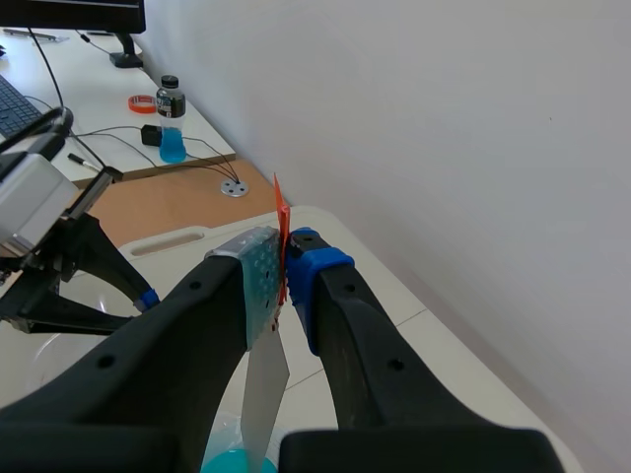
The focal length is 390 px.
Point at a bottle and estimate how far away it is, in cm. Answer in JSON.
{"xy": [170, 98], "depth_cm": 91.8}
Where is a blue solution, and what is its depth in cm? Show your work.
Location: (172, 147)
Edge pixels: (173, 128), (173, 163)
Size in the image = 163 − 128 = 35 px
Real size ≈ 9.1 cm
Distance from the camera = focal length × real size ÷ size in the image = 390 × 9.1 ÷ 35 = 101.4 cm
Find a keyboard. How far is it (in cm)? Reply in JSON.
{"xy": [18, 112], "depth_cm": 103.2}
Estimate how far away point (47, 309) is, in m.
0.222
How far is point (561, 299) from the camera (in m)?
0.539
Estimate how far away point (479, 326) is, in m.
0.662
